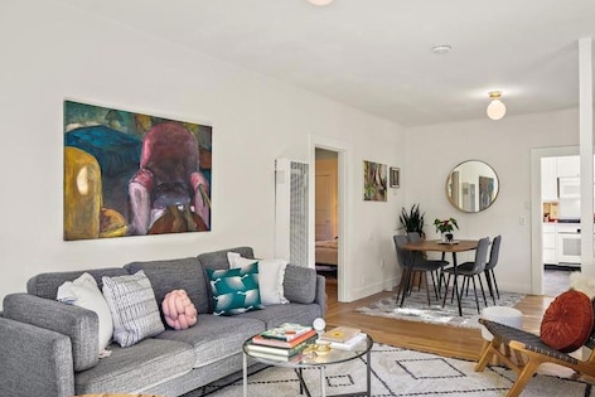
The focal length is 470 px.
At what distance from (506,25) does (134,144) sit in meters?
2.76

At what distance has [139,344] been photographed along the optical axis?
272 centimetres

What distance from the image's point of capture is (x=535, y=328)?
450cm

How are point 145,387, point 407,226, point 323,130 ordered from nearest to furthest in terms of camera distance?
point 145,387 → point 323,130 → point 407,226

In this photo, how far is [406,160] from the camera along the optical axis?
7375 mm

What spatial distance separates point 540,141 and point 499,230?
1349 millimetres

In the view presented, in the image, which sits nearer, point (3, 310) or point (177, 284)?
point (3, 310)

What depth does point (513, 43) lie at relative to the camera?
3.57 metres

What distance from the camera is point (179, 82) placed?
3.81 m

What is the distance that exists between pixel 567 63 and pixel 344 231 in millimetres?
3048

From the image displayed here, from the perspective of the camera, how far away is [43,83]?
299 centimetres

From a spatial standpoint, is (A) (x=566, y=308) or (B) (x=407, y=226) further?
(B) (x=407, y=226)

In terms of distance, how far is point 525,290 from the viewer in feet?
20.7

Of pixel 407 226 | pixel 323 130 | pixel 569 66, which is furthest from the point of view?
pixel 407 226

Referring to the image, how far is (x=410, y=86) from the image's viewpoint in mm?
4923

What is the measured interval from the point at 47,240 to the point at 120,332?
76 cm

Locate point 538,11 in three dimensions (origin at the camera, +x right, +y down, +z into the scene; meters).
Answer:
(1.59, -1.23, 2.98)

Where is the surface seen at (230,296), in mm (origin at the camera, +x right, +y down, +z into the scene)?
(-473, 699, 3394)

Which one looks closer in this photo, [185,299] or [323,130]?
[185,299]

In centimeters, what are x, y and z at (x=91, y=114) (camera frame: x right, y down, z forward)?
(-134, -55, 321)

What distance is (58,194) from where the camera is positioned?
303 cm

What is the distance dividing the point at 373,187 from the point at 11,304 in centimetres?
466

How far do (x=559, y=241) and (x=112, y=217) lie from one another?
26.6ft
